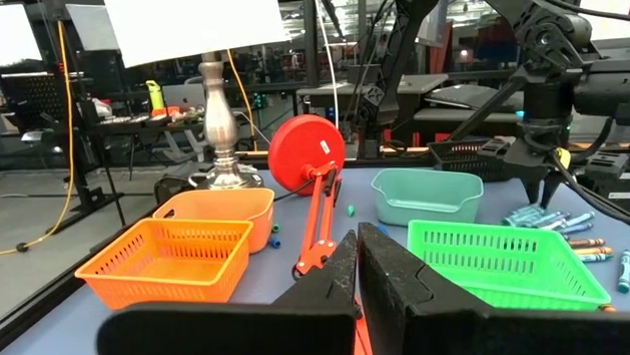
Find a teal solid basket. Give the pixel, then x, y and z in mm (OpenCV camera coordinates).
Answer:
(425, 194), at (184, 28, 539)

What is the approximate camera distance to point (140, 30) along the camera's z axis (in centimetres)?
43.2

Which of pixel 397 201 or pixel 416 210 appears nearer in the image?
pixel 416 210

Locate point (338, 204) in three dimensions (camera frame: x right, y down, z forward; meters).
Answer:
(0.040, 0.046, 0.567)

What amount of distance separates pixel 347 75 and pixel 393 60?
70.0 centimetres

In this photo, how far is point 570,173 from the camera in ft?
1.496

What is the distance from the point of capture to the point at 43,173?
4042mm

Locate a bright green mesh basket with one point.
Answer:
[500,264]

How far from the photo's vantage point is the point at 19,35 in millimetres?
2373

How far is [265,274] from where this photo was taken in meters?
0.387

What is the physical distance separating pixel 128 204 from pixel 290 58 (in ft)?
6.373

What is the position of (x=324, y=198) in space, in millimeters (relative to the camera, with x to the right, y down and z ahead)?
(15, 35, 555)

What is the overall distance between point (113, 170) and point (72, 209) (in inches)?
30.36

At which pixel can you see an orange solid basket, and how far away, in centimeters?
(229, 207), 50.7 centimeters

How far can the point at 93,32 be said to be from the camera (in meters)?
2.905

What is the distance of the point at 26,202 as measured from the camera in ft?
10.237

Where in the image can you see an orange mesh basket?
(170, 261)

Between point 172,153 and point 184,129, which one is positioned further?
point 172,153

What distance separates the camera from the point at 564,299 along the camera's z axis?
0.251 metres

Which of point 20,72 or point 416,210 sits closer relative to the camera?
point 416,210

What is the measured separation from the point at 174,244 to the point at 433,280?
1.359ft
